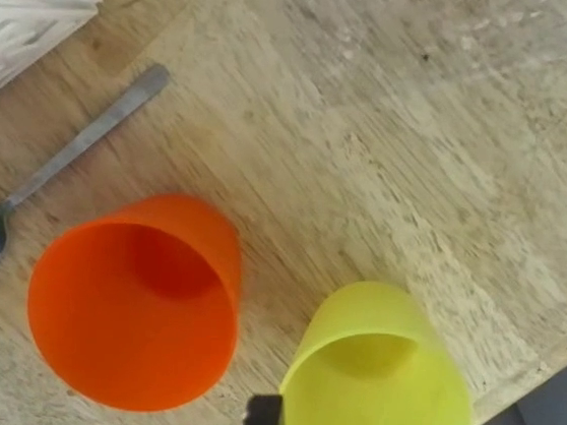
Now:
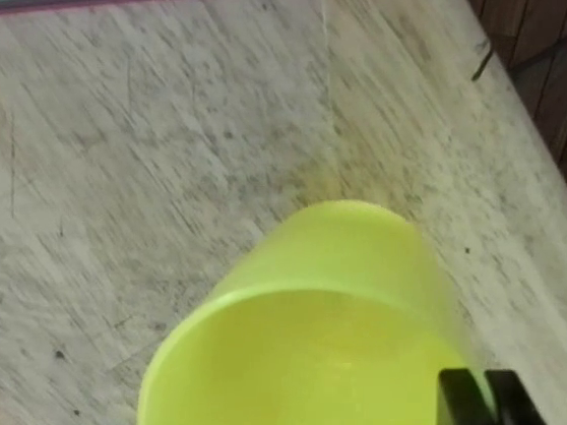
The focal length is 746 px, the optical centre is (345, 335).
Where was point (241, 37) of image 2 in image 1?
out of view
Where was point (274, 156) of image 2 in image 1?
out of view
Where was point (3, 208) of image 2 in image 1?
out of view
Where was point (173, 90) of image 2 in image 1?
out of view
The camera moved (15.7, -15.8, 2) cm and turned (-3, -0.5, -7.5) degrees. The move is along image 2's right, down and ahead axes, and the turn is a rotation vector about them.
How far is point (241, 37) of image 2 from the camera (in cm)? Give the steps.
In image 1: out of view, so can't triangulate
Depth ≈ 22.3 cm
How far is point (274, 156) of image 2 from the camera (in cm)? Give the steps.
In image 1: out of view, so can't triangulate
Depth ≈ 23.8 cm
